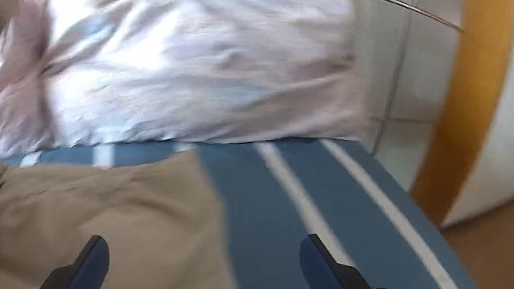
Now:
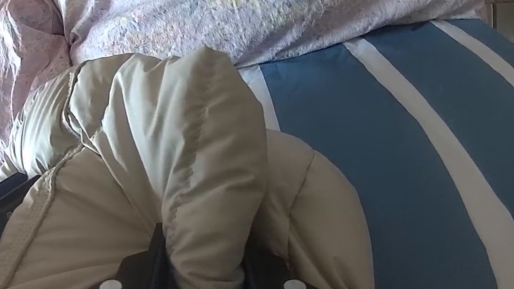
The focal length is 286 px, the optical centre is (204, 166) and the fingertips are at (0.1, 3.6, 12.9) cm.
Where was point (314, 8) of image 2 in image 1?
[244, 117]
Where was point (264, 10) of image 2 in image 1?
[213, 109]
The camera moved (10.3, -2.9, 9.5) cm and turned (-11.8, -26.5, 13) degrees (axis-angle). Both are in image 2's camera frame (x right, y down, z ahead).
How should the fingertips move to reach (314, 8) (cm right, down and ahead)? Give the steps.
Same point in image 1: (244, 117)
Lens distortion: too large to triangulate
Estimated depth ~ 24.7 cm
Right of the camera ~ 11.3 cm
Down from the camera ~ -16.3 cm
Offset = (right, down, depth) - fingertips = (11.3, -16.3, 24.7) - (0.1, 3.6, 12.9) = (11.2, -19.9, 11.8) cm
Between the fingers? no
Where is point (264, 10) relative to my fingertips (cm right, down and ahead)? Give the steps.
Same point in image 1: (213, 109)
Lens distortion: too large to triangulate
Estimated depth ~ 25.8 cm
Right of the camera ~ 6.1 cm
Down from the camera ~ -16.0 cm
Offset = (right, down, depth) - fingertips = (6.1, -16.0, 25.8) - (0.1, 3.6, 12.9) = (6.0, -19.6, 12.9) cm
Between the fingers? no
